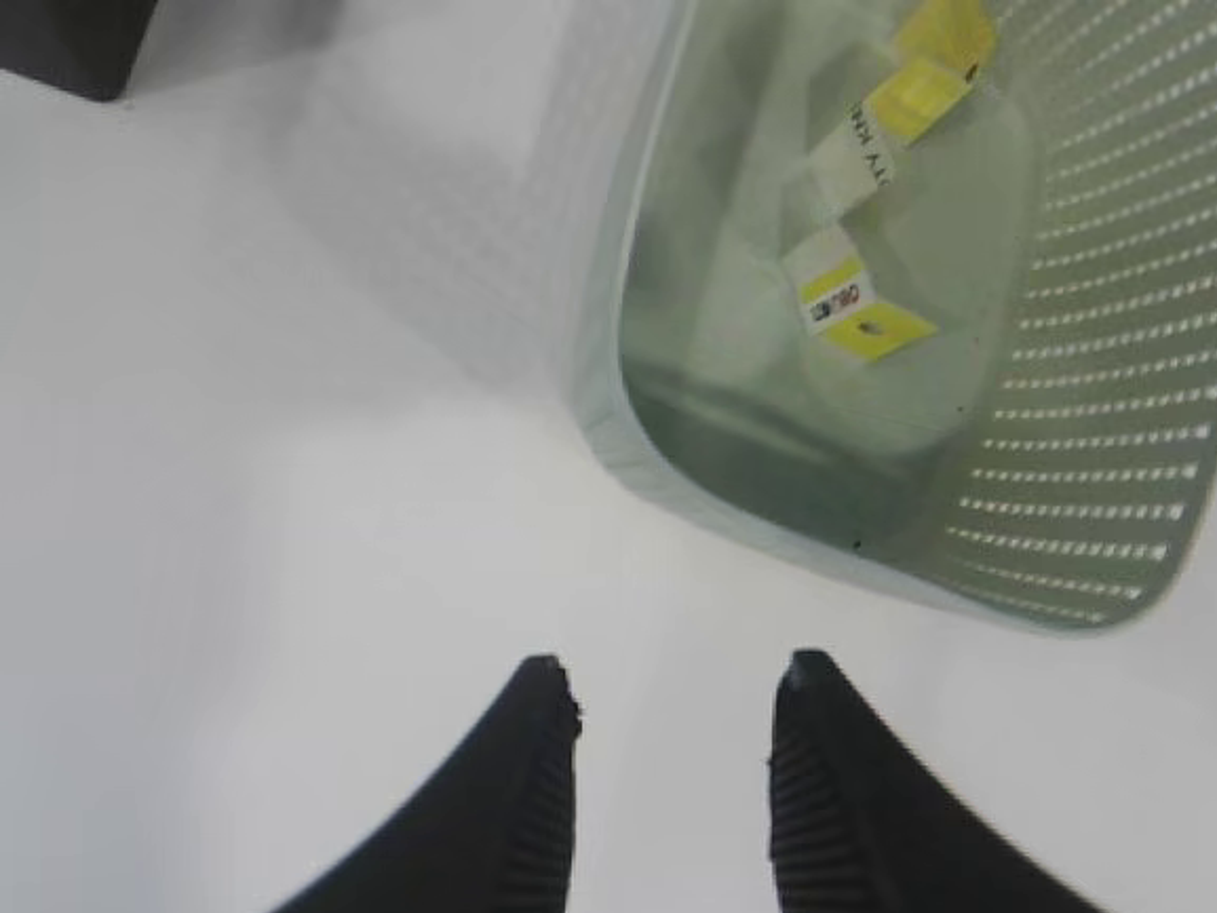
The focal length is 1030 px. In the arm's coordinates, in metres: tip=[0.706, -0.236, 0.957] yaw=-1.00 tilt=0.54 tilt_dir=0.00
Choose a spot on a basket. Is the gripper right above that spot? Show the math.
Basket: at (992, 317)
Spot straight below the gripper: (466, 574)
Error right in the image ≈ 0.160 m
Error up in the image ≈ 0.077 m
Image right, in the arm's axes = (cos(yaw), sin(yaw)) = (cos(-1.00), sin(-1.00)) = (0.540, -0.841)
Image up, in the arm's axes = (-sin(yaw), cos(yaw)) = (0.841, 0.540)
Move = error right * image right + error up * image up = 0.160 * (0.540, -0.841) + 0.077 * (0.841, 0.540) = (0.151, -0.093) m
Goal = tip + move = (0.706, -0.236) + (0.151, -0.093) = (0.857, -0.329) m
Distance to move = sqrt(0.151^2 + (-0.093)^2) = 0.177 m
Lined up (within 0.02 m)? 0.177 >= 0.02, so no
